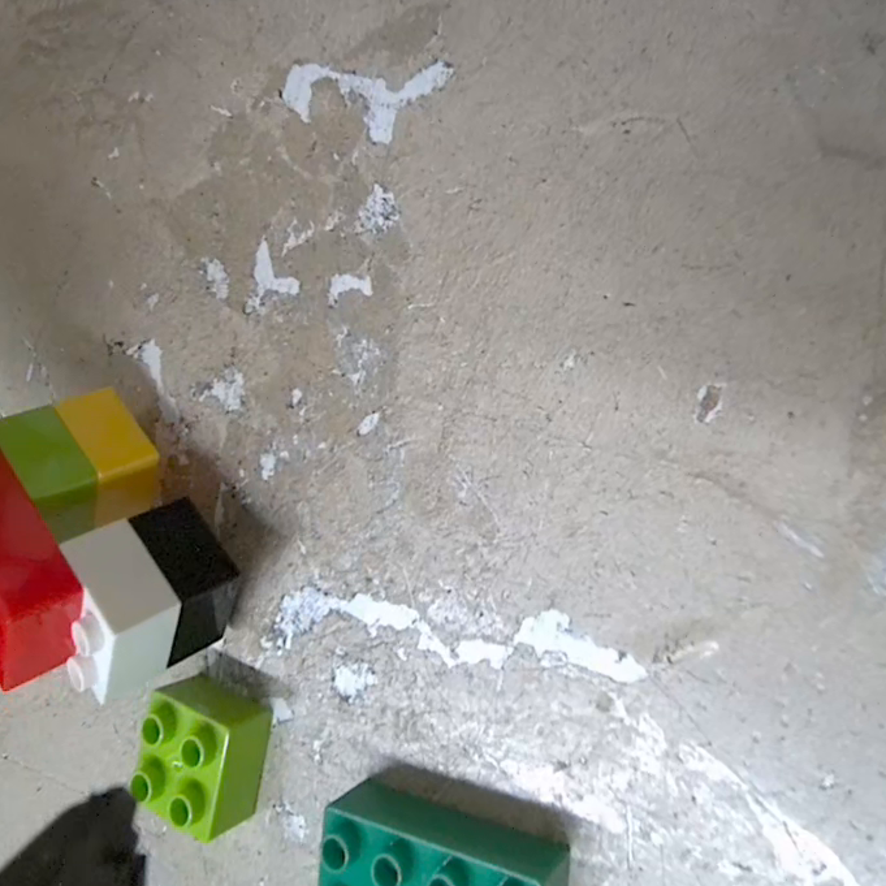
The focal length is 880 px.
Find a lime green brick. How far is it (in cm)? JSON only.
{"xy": [199, 773], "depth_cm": 25.3}
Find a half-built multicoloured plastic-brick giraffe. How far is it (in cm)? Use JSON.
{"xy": [86, 578], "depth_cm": 23.8}
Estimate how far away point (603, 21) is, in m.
0.23
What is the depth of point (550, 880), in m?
0.21
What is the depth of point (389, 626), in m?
0.25
